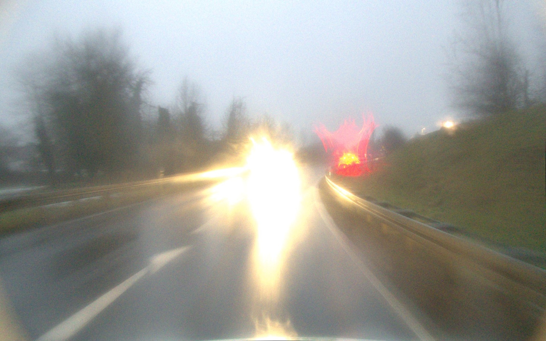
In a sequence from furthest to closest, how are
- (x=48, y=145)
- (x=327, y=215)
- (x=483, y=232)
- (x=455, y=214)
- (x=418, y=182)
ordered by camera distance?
(x=48, y=145) > (x=418, y=182) > (x=327, y=215) > (x=455, y=214) > (x=483, y=232)

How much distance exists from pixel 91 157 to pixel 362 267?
38385mm

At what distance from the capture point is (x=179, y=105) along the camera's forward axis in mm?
37543

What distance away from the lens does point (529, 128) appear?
51.0 ft

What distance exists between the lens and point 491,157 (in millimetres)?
15954

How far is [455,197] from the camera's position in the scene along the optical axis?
49.2 ft

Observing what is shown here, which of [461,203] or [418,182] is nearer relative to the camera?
[461,203]

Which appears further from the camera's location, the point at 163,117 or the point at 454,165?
the point at 163,117

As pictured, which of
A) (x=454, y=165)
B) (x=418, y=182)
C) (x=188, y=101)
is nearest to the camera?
(x=454, y=165)

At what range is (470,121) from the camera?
24.9 m

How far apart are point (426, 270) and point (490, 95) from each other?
69.4 feet

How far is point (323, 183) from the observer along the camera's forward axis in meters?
24.2

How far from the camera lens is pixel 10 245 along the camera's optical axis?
8382 mm

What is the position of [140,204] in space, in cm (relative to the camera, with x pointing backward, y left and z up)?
(-1702, 507, -129)

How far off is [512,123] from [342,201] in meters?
7.32

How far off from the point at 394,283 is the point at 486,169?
10301 mm

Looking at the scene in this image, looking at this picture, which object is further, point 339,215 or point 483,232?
point 339,215

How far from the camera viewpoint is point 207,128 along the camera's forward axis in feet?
126

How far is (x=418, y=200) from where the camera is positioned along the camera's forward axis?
17.7 m

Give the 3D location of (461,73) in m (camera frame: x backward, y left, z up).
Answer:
(-31.89, -12.79, 6.23)

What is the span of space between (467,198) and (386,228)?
16.5ft

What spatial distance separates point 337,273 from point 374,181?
84.2 feet

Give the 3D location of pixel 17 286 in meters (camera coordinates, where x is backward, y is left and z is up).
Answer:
(-5.58, 3.15, -1.38)
